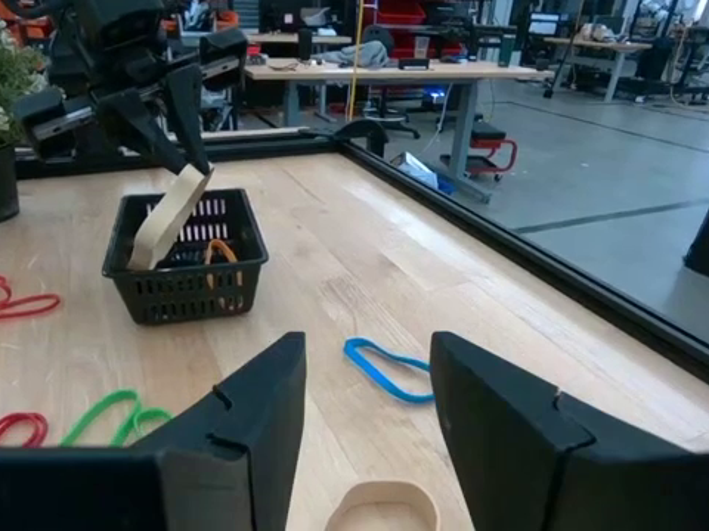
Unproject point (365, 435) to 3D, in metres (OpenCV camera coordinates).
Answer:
(0.006, 0.097, 0.273)

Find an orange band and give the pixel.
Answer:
[219, 254]

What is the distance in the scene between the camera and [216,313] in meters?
0.355

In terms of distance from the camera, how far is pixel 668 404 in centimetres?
31.9

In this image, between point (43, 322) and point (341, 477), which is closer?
point (341, 477)

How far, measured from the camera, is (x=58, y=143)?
34.5cm

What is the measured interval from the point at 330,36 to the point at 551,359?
3364 millimetres

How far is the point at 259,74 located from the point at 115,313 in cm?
204.4

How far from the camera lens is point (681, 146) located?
4.374m

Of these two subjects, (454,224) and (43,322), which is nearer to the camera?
(43,322)

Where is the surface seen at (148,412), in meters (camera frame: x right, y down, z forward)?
(-0.122, 0.087, 0.274)

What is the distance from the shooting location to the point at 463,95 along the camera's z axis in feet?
9.833

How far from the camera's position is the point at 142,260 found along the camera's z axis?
33.2 centimetres

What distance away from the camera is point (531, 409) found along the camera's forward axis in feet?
0.232

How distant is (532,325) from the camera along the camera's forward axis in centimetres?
39.0

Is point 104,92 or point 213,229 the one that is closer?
point 104,92

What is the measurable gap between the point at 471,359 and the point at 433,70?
2833 millimetres

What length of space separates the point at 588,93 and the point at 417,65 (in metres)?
4.291
